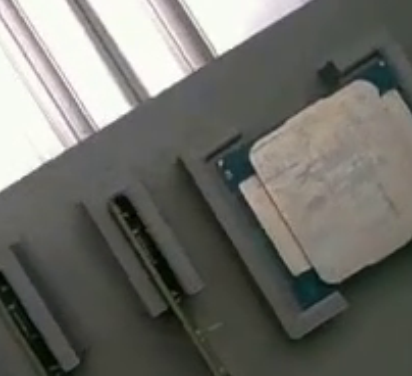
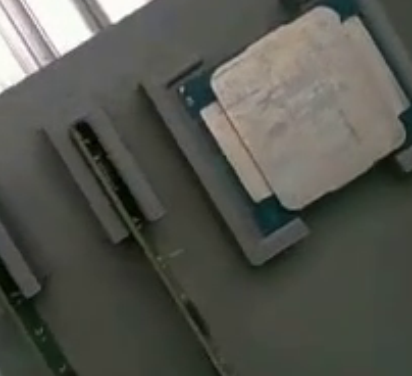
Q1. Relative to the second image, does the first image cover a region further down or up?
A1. up

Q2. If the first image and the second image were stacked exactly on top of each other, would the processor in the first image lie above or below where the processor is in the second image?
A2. below

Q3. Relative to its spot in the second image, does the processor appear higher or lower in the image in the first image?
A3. lower

